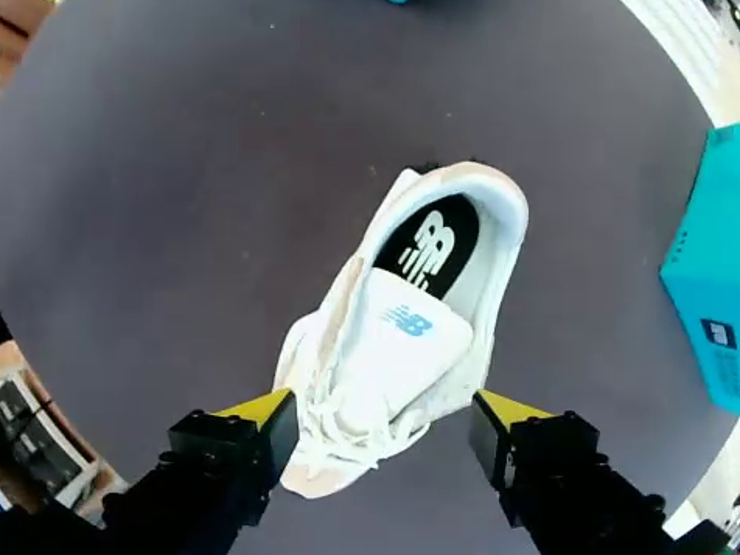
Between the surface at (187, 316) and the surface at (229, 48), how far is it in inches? 10.1
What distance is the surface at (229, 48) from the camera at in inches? 9.4
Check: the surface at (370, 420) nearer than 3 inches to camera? no
